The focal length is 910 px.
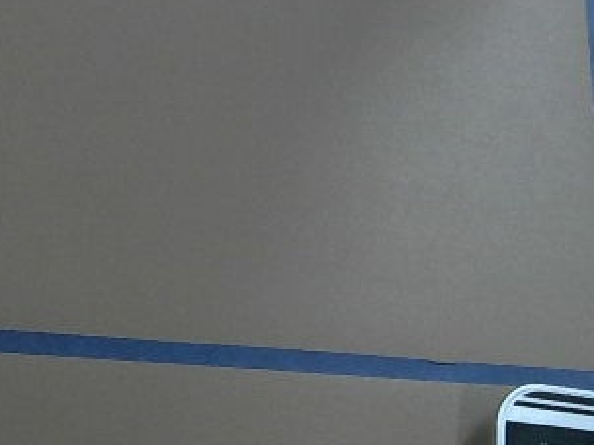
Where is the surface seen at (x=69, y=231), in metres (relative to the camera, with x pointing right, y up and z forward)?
(-0.100, -0.004, 0.402)

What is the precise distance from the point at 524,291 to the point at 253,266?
0.436ft

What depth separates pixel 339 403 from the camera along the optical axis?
399 mm

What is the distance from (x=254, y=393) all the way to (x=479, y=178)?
0.517 feet

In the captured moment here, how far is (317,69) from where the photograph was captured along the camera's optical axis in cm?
45.6

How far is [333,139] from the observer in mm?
444

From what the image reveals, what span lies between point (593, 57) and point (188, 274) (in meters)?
0.251

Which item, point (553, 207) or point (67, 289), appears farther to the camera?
point (553, 207)

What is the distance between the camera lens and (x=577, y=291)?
44.3 centimetres

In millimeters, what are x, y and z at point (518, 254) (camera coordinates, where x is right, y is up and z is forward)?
(108, -16, 443)

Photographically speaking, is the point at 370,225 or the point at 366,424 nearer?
the point at 366,424

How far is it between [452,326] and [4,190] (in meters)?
0.211

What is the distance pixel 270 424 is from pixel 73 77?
18.3 cm

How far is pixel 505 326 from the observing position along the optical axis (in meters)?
0.428

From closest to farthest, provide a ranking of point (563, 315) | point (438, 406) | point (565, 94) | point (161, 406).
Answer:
point (161, 406) → point (438, 406) → point (563, 315) → point (565, 94)

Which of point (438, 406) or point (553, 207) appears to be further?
point (553, 207)

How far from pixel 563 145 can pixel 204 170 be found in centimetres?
18.6

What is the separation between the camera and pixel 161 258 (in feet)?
1.330

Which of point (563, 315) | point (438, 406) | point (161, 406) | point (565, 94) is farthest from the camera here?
point (565, 94)

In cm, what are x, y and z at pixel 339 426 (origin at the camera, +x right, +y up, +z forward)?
(1.8, -9.0, 39.5)

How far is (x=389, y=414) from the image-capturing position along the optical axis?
401 millimetres

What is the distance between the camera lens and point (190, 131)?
0.430 m

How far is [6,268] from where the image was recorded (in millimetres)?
390
